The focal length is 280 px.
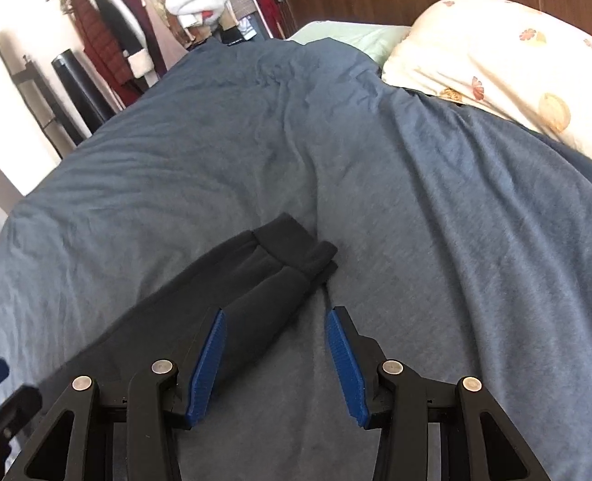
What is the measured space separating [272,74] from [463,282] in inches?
24.97

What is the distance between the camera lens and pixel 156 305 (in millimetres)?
301

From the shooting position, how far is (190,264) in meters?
0.315

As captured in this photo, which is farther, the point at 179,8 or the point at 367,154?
the point at 179,8

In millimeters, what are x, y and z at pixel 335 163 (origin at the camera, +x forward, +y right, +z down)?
(364, 53, -103)

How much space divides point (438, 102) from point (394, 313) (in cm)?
32.4

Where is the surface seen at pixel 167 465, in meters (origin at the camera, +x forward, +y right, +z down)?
(0.039, -0.025, 0.046)

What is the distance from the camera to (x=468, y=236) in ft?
0.779

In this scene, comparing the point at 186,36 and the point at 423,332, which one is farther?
the point at 186,36

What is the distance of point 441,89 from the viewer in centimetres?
37.2

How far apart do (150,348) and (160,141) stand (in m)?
0.555

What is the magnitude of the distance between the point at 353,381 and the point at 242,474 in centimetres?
19.5

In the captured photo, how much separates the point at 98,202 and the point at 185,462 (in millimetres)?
587

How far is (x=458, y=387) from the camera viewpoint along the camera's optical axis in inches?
2.60

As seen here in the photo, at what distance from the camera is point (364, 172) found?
1.127 feet

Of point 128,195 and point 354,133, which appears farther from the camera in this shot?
point 128,195

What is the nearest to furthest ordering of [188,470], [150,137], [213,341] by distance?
[213,341], [188,470], [150,137]

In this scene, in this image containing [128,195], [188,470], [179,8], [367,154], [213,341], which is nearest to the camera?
[213,341]

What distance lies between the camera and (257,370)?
0.791ft

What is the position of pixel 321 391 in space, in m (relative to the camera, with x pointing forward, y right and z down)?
(0.209, 0.022, 0.125)

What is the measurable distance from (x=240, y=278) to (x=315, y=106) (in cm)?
34.1

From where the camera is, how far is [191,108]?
0.705 metres

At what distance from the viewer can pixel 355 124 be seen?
0.409 m
